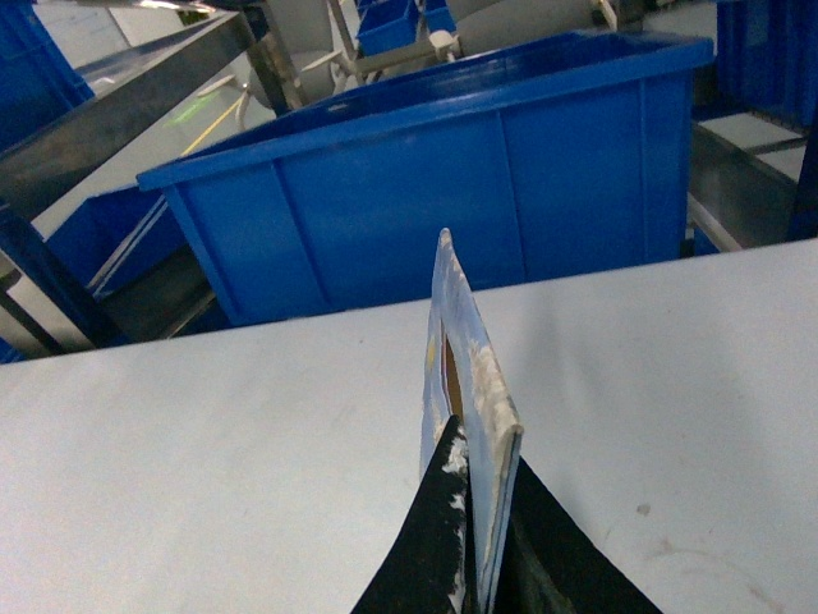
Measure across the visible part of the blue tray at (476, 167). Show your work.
Actual size ≈ 43.4 cm
Endpoints: (177, 214), (689, 135)
Size in the image = sqrt((689 - 177)^2 + (214 - 135)^2) = 518 px
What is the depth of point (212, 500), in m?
0.309
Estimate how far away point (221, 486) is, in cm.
31.7
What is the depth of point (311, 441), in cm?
32.5
